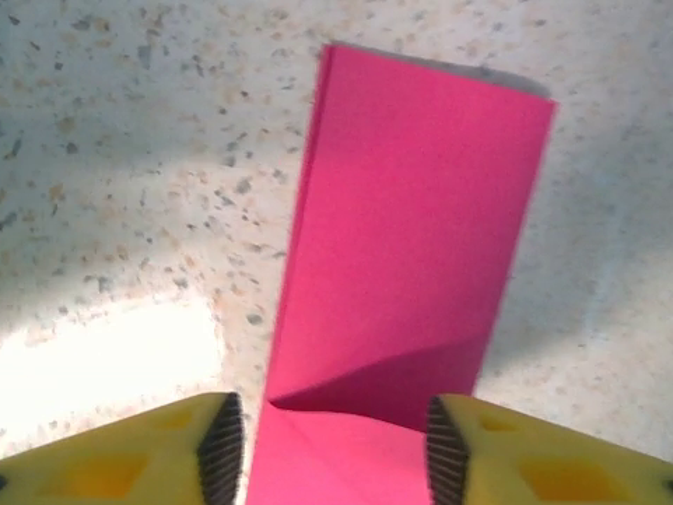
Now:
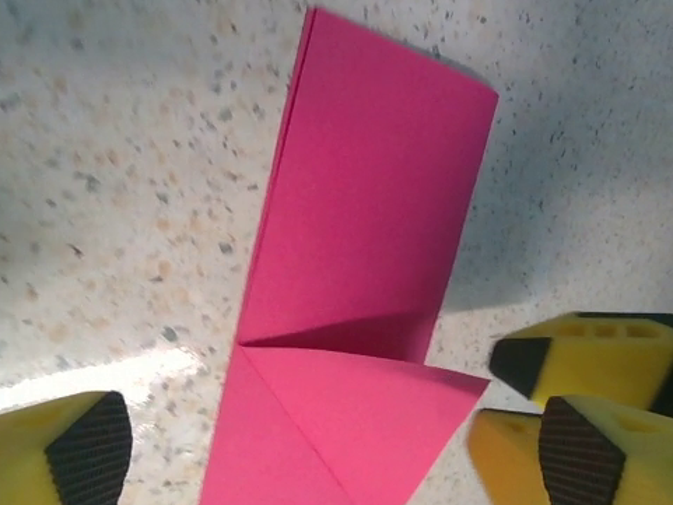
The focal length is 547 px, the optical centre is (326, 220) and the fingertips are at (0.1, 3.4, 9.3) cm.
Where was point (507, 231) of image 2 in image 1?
[572, 243]
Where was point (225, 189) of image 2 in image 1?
[249, 262]
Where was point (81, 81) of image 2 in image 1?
[80, 185]
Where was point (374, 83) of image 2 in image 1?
[410, 118]
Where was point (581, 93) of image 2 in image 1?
[662, 79]
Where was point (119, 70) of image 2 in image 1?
[120, 165]
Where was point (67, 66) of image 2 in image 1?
[63, 172]
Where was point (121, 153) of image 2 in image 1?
[131, 248]
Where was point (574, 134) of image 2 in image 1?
[652, 126]
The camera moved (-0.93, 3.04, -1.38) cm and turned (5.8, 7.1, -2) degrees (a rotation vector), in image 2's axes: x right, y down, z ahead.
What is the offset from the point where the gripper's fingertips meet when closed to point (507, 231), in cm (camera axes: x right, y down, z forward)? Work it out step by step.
Same point in image 1: (572, 243)
Lens distortion: small
With the camera's turn undone = (572, 243) rotated by (-5.8, -7.1, 2) degrees = (495, 304)
Parallax in y = 304 - 231 = 73 px
Pixels from centre = 304 - 220 = 84 px
Depth = (focal length * move down - pixels from centre * move ahead) / parallax = (547 * 3.04 - 84 * (-1.38)) / 73 = (1662.88 - (-115.92)) / 73 = 1778.8 / 73 = 24.4 cm
Right of the camera = (x - centre x) * depth / focal length = (507 - 326) * 24.4 / 547 = 8.1 cm
Down from the camera = (y - centre y) * depth / focal length = (231 - 220) * 24.4 / 547 = 0.5 cm
From the fingertips = (right, down, depth) - fingertips = (8.1, 0.5, 24.4) - (0.1, 3.4, 9.3) = (8.0, -2.9, 15.1) cm
Is that point where the fingertips would close? no
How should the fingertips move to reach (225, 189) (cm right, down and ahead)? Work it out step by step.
Same point in image 1: (249, 262)
Lens distortion: small
With the camera's turn undone = (249, 262) rotated by (-5.8, -7.1, 2) degrees = (174, 316)
Parallax in y = 316 - 189 = 127 px
Pixels from centre = 316 - 220 = 96 px
Depth = (focal length * move down - pixels from centre * move ahead) / parallax = (547 * 3.04 - 96 * (-1.38)) / 127 = (1662.88 - (-132.48)) / 127 = 1795.36 / 127 = 14.1 cm
Right of the camera = (x - centre x) * depth / focal length = (225 - 326) * 14.1 / 547 = -2.6 cm
Down from the camera = (y - centre y) * depth / focal length = (189 - 220) * 14.1 / 547 = -0.8 cm
From the fingertips = (right, down, depth) - fingertips = (-2.6, -0.8, 14.1) - (0.1, 3.4, 9.3) = (-2.7, -4.2, 4.8) cm
Is that point where the fingertips would close? no
